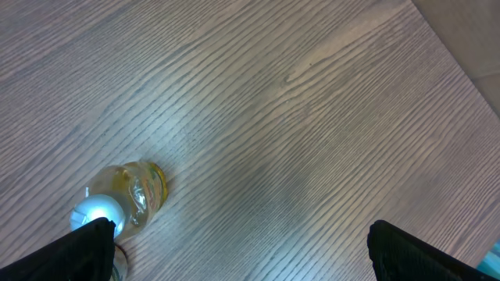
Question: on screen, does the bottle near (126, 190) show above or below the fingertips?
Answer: In the image, the bottle near (126, 190) is above the fingertips.

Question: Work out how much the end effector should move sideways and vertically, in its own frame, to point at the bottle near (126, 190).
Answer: You'd move 9.1 centimetres to the left and 4.2 centimetres down.

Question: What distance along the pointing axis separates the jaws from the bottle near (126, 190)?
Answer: About 8.3 centimetres.

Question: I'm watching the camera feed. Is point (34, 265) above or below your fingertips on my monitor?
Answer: Point (34, 265) appears below the fingertips in the photo.

